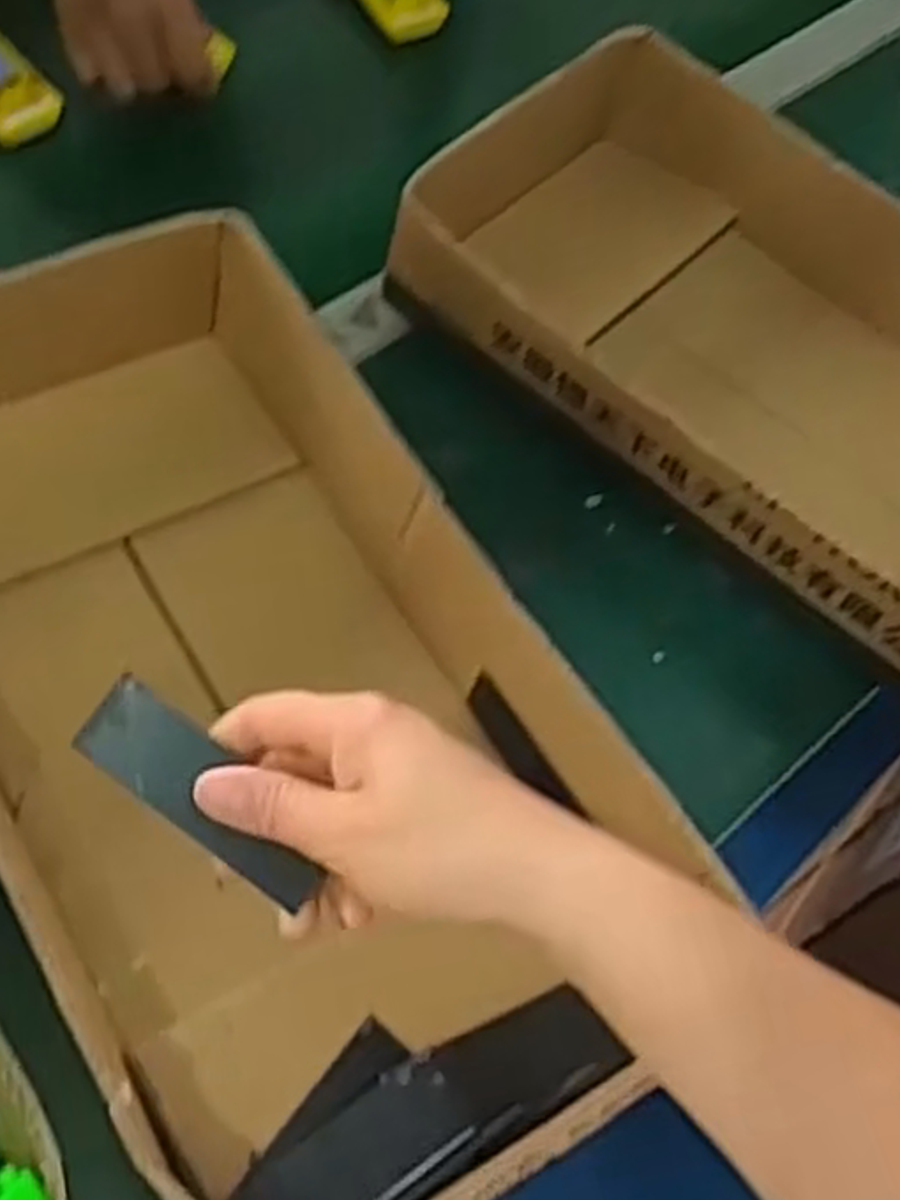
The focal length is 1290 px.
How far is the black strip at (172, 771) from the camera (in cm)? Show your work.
Opposite edges: (96, 708), (326, 882)
Actual span ≈ 9.5 cm
Span in pixels = √((326 - 96)² + (882 - 708)²) = 288 px
Distance from the camera = focal length × actual span / span in pixels = 1290 × 9.5 / 288 = 42.6 cm
